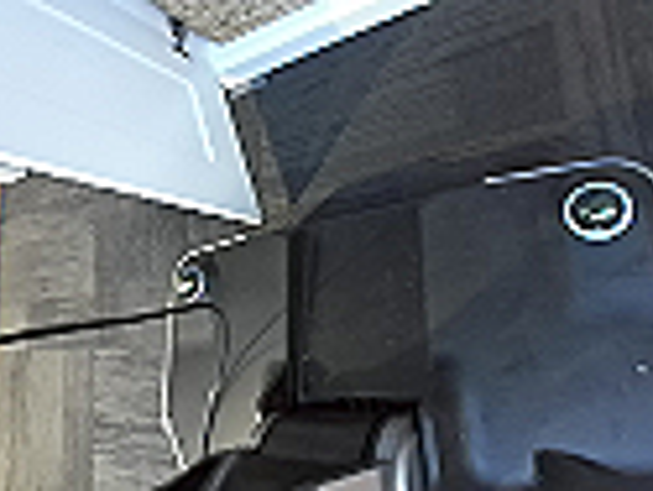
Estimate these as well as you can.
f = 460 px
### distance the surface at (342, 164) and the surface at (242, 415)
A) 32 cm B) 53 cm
B) 53 cm

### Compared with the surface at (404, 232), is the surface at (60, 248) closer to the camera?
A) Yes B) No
B) No

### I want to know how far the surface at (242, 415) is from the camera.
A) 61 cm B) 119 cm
A) 61 cm

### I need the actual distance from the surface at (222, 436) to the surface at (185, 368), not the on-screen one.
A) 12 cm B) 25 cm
A) 12 cm

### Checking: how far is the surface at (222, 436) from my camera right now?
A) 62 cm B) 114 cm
A) 62 cm

